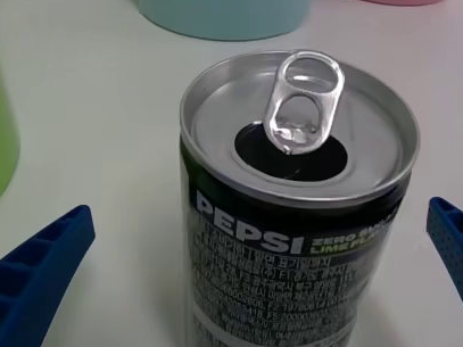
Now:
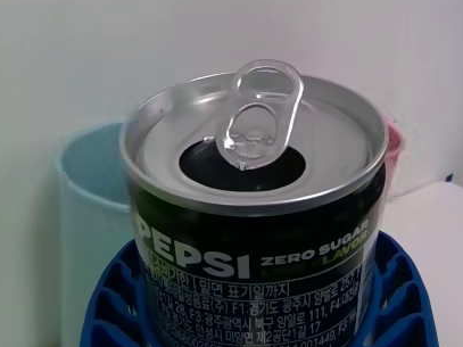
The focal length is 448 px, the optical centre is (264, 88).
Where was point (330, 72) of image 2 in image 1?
out of view
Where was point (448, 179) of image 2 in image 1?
out of view
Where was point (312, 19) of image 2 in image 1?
out of view
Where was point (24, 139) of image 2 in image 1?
out of view
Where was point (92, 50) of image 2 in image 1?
out of view
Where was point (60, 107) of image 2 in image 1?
out of view
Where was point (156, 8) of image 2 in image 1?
out of view
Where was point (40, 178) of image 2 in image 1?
out of view
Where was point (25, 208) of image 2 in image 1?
out of view
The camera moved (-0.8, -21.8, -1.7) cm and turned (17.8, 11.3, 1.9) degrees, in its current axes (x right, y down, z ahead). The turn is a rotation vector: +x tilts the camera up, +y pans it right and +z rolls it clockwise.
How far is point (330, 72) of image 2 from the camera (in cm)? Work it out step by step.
Match in image 1: out of view, so can't triangulate
Depth ≈ 57.5 cm
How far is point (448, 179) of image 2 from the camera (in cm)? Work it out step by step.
Match in image 1: out of view, so can't triangulate
Depth ≈ 92.2 cm
